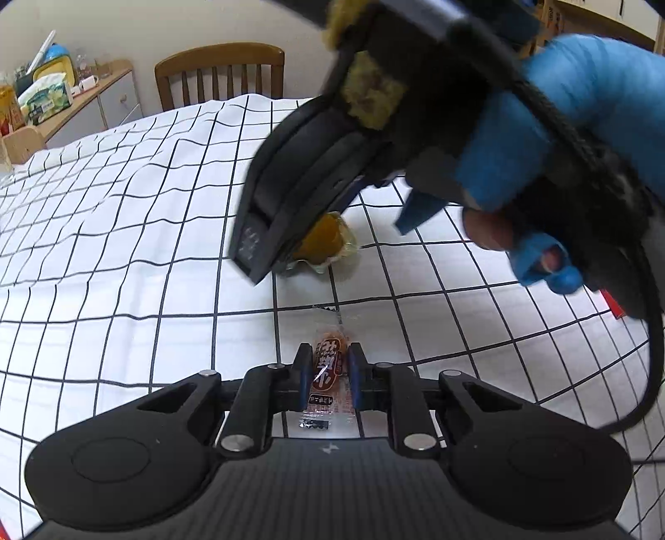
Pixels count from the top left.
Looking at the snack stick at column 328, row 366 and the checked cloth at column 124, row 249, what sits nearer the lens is the snack stick.
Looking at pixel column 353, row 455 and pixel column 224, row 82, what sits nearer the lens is pixel column 353, row 455.
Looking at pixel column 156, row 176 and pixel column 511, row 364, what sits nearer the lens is pixel column 511, row 364.
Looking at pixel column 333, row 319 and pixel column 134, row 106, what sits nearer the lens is pixel column 333, row 319.
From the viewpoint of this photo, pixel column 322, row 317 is 19 cm away.
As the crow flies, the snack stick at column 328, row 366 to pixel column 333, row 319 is 5 cm.
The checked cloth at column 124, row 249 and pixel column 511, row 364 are 29 cm apart.
